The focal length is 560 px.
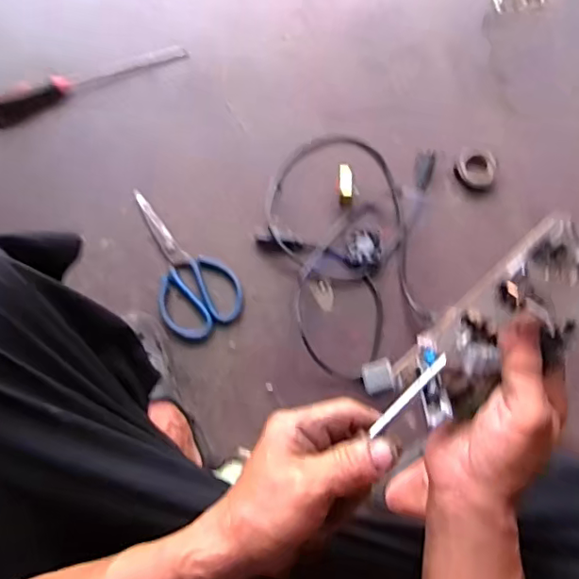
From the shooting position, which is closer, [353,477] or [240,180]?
[353,477]

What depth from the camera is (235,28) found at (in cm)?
86.8

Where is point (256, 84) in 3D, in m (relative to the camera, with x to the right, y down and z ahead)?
(-0.050, -0.316, 0.858)

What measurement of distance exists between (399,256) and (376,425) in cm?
48.4

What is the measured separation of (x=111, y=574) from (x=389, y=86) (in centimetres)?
75.7

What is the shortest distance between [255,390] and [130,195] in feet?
1.087

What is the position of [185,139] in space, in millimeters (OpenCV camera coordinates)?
(-157, -227, 839)

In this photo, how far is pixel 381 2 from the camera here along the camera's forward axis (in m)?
0.877

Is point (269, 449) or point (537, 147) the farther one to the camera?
point (537, 147)

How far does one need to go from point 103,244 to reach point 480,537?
2.031ft

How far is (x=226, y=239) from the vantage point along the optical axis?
809 mm

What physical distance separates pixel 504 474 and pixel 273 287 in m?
0.497

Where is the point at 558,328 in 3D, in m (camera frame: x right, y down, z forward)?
(0.164, 0.024, 0.338)

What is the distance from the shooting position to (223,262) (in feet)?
2.606

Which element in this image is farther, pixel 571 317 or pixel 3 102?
pixel 3 102

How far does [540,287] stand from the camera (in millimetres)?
330

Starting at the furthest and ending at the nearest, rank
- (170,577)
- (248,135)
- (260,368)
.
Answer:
(248,135)
(260,368)
(170,577)

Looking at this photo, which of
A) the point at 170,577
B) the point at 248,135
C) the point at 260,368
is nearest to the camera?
the point at 170,577

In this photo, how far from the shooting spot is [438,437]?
0.363m

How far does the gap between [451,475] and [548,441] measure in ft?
0.196

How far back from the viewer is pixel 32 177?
79.6 centimetres

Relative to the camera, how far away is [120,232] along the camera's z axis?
2.577ft

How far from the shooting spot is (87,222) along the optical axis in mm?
781
